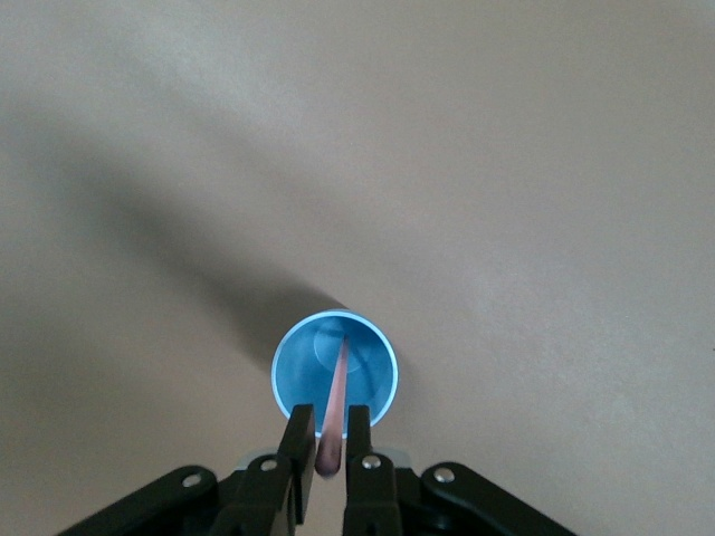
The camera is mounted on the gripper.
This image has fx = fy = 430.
The depth of the chopstick near (x=336, y=405) is 18.4 cm.
From the viewpoint of this photo, the point at (x=572, y=193) is 36.1 cm away.
The camera is separated from the point at (x=675, y=182) by 36.0 cm.
